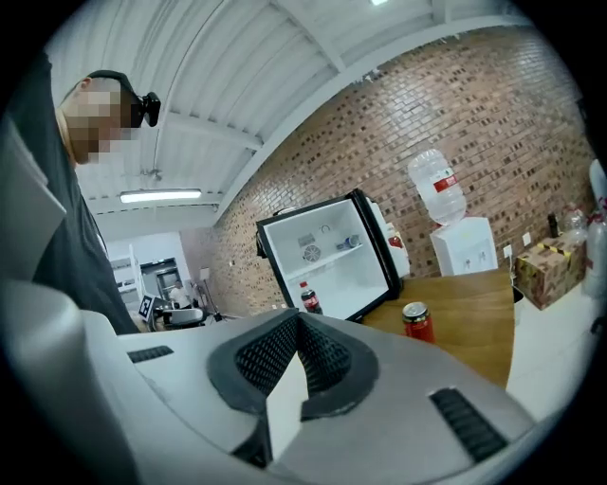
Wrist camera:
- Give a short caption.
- A gripper faces an open mini fridge and drinks on a wooden table in a brick-walled room.
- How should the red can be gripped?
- Gently around its sides, keeping it upright.
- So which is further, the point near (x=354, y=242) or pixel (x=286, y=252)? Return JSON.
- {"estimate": "pixel (x=286, y=252)"}
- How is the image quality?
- It is a bright fisheye view with dark corners, strong distortion and slight softness.
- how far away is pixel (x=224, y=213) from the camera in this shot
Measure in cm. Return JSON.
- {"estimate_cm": 285.4}
